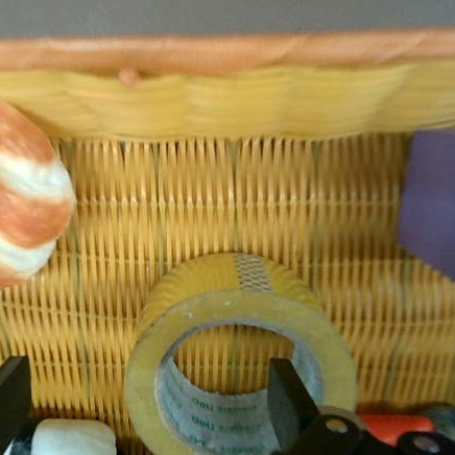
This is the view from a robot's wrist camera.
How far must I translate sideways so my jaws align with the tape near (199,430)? right: 0.024 metres
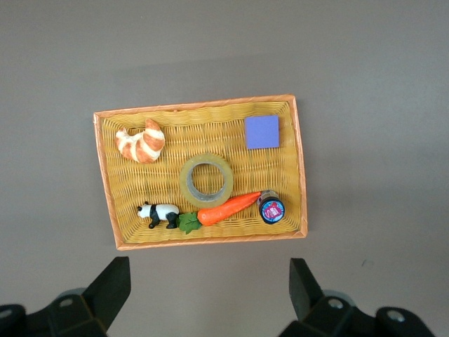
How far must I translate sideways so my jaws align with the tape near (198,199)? left: 0.047 metres
